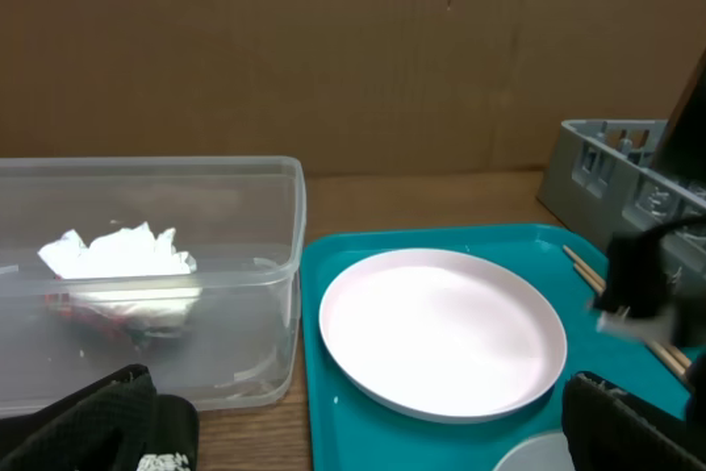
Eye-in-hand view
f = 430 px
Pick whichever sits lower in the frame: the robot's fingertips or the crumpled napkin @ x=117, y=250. the robot's fingertips
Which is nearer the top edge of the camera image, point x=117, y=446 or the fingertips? the fingertips
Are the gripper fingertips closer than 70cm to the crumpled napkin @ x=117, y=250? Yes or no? yes
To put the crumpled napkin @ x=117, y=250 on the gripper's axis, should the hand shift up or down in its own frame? down
